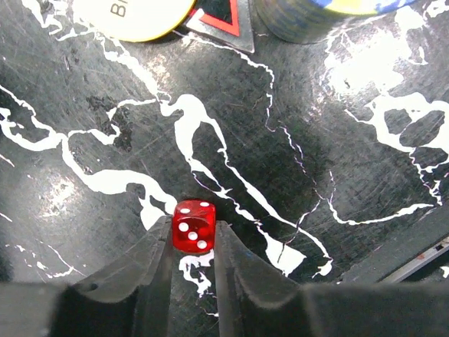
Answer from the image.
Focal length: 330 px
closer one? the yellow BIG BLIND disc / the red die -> the yellow BIG BLIND disc
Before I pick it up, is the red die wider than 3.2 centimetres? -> no
